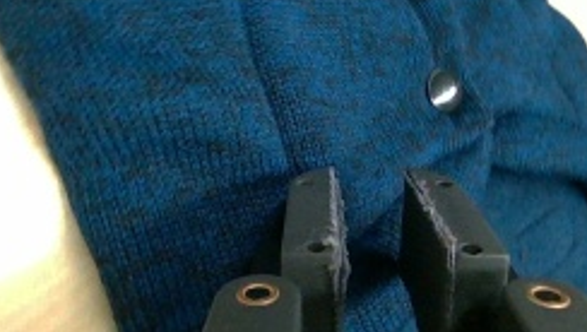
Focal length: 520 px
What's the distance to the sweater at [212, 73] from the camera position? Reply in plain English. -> Approximately 94 mm.
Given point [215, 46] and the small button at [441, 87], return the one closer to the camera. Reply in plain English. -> Going with point [215, 46].
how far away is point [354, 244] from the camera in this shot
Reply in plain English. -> Roughly 108 mm from the viewpoint.
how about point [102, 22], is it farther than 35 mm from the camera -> Yep
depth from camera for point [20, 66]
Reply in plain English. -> 83 mm, roughly.
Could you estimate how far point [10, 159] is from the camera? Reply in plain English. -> Roughly 97 mm from the viewpoint.
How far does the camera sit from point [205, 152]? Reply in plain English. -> It's roughly 90 mm from the lens.
